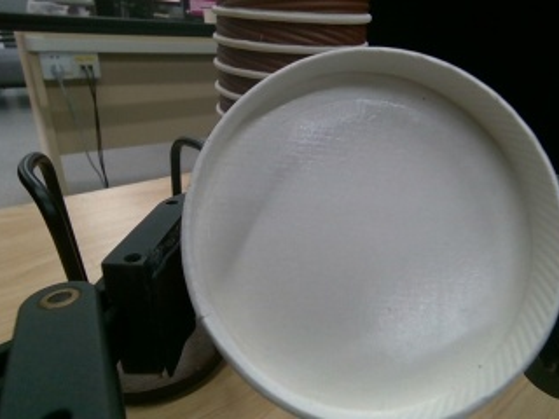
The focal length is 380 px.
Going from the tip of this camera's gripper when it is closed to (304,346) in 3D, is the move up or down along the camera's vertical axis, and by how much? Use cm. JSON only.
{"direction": "down", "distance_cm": 2.2}

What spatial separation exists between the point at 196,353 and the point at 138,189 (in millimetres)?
279

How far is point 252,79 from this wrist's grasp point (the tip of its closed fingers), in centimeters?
12.0

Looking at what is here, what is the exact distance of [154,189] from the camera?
46.8 cm

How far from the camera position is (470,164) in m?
0.088

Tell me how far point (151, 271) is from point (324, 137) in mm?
48

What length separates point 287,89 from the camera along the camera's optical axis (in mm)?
88

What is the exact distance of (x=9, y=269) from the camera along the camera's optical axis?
12.66 inches

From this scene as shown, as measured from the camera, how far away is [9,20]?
862 mm

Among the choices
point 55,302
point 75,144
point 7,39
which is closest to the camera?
point 55,302

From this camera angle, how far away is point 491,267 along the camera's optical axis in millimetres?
83

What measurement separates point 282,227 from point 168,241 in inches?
0.99

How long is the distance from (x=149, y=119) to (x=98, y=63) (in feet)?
0.863

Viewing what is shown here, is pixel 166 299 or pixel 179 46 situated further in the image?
pixel 179 46

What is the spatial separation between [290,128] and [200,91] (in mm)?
1618

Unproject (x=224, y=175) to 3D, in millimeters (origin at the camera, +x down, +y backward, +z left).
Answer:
(-8, -87, 12)

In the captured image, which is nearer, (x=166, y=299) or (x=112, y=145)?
(x=166, y=299)

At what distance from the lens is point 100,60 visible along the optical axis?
1345mm

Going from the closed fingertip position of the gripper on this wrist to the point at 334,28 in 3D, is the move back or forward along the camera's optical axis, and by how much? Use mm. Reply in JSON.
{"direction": "forward", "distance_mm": 73}

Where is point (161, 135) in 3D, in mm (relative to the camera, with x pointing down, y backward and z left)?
(-304, -1586, 480)

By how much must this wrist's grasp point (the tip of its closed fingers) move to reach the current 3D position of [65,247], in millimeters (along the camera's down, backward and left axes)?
(9, -62, 112)

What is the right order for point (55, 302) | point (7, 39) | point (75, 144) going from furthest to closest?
point (7, 39) > point (75, 144) > point (55, 302)

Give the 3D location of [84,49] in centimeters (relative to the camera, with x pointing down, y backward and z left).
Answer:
(-53.3, -130.0, 64.7)

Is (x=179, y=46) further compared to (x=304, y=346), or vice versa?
(x=179, y=46)

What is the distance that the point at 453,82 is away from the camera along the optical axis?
86 mm

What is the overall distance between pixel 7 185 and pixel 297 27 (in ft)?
7.076

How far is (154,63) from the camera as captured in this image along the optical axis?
1454mm
